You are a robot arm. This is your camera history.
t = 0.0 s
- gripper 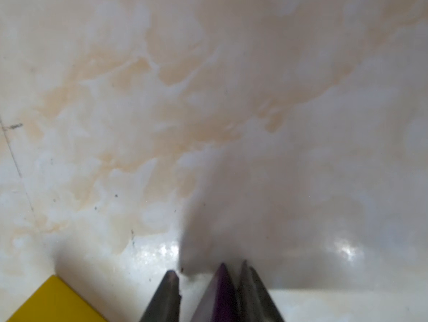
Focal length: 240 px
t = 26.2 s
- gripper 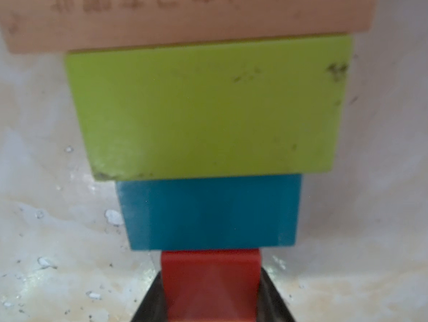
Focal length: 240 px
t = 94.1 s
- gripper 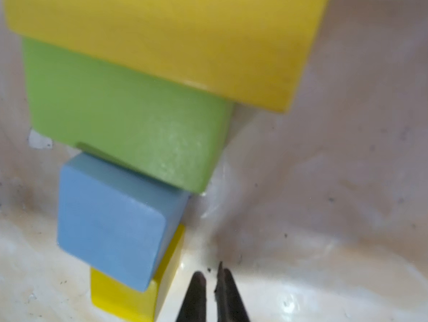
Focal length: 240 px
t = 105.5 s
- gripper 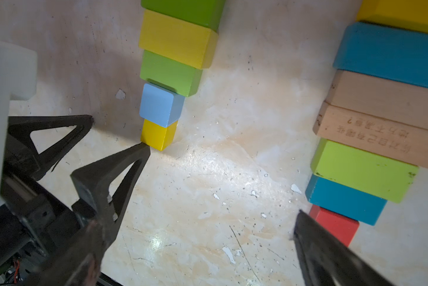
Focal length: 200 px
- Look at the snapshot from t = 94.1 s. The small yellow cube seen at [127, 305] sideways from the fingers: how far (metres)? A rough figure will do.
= left: 0.03
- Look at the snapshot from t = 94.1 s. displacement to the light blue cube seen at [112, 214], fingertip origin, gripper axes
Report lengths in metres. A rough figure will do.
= left: 0.03 / up: 0.04 / back: 0.01
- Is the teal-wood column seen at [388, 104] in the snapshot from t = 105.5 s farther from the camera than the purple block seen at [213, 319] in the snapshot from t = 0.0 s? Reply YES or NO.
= YES
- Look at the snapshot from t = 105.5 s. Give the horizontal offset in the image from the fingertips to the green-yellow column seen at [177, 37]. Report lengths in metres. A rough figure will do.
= left: 0.02
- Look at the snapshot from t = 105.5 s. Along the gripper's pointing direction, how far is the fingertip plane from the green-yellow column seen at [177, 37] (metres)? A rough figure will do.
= 0.11
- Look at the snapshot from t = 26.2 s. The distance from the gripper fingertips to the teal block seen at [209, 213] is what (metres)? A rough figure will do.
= 0.04
